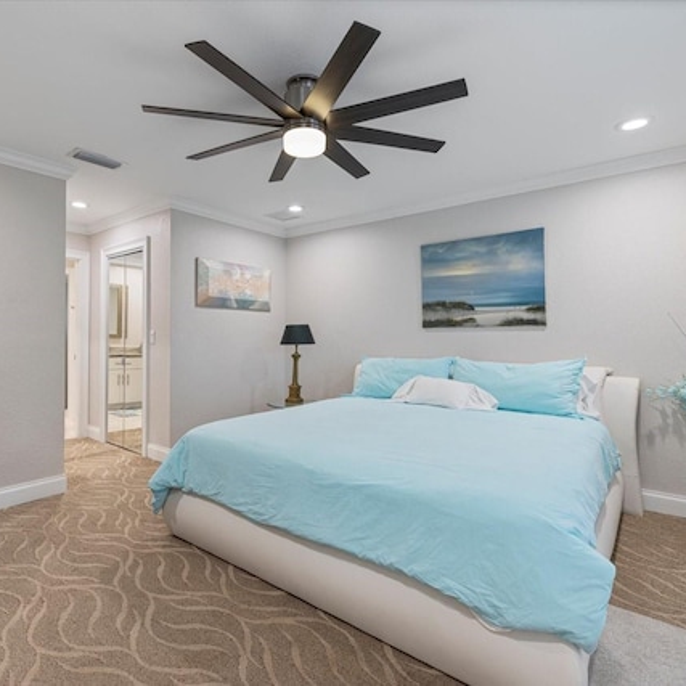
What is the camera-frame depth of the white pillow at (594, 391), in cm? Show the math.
Edges: (598, 366), (586, 416)
Real span parallel to the image plane ≈ 36.9 cm
Span in pixels = √((598 - 586)² + (416 - 366)²) = 51 px
Focal length ≈ 450 px
Depth = focal length × real span / span in pixels = 450 × 36.9 / 51 = 325.6 cm
